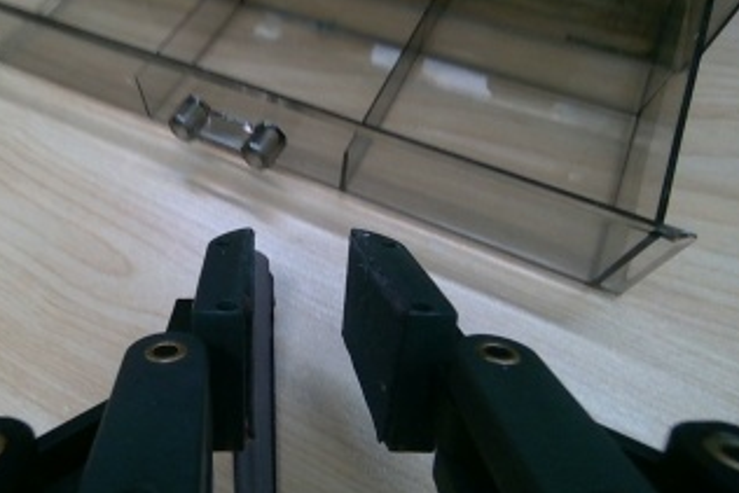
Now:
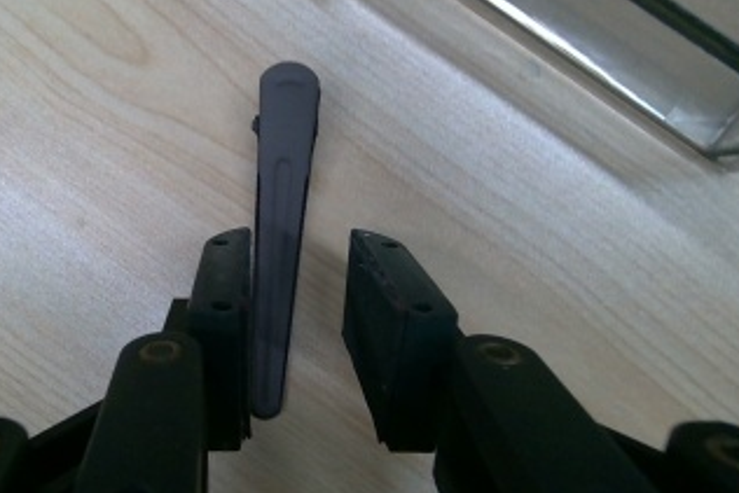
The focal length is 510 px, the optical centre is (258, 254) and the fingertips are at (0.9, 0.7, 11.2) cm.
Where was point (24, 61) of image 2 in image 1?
[29, 284]
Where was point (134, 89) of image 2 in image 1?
[119, 295]
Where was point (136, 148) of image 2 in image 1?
[119, 339]
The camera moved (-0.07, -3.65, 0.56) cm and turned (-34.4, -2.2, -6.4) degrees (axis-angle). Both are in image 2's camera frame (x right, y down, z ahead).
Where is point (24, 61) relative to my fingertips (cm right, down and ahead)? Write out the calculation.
In image 1: (29, 284)
Lens distortion: small
Corrected for the turn = (29, 284) rotated by (34.4, 2.2, 6.4) degrees = (31, -82)
Disparity in y = -82 - 61 = -143 px
Pixels from centre = -82 - 254 = -336 px
Depth = (focal length * move down - pixels from centre * move ahead) / disparity = (510 * (-3.65) - (-336) * 0.56) / (-143) = (-1861.5 - (-188.16)) / (-143) = -1673.34 / (-143) = 11.7 cm
Right of the camera = (x - centre x) * depth / focal length = (24 - 258) * 11.7 / 510 = -5.4 cm
Down from the camera = (y - centre y) * depth / focal length = (61 - 254) * 11.7 / 510 = -4.4 cm
Offset = (right, down, depth) - fingertips = (-5.4, -4.4, 11.7) - (0.9, 0.7, 11.2) = (-6.3, -5.1, 0.5) cm
If I closed now, would that point be between the fingertips? no
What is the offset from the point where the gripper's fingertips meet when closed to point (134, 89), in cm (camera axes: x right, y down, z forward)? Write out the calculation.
In image 1: (119, 295)
Lens distortion: small
Corrected for the turn = (119, 295) rotated by (34.4, 2.2, 6.4) degrees = (135, -55)
Disparity in y = -55 - 89 = -144 px
Pixels from centre = -55 - 254 = -309 px
Depth = (focal length * move down - pixels from centre * move ahead) / disparity = (510 * (-3.65) - (-309) * 0.56) / (-144) = (-1861.5 - (-173.04)) / (-144) = -1688.46 / (-144) = 11.7 cm
Right of the camera = (x - centre x) * depth / focal length = (134 - 258) * 11.7 / 510 = -2.8 cm
Down from the camera = (y - centre y) * depth / focal length = (89 - 254) * 11.7 / 510 = -3.8 cm
Offset = (right, down, depth) - fingertips = (-2.8, -3.8, 11.7) - (0.9, 0.7, 11.2) = (-3.7, -4.5, 0.5) cm
If I closed now, would that point be between the fingertips? no
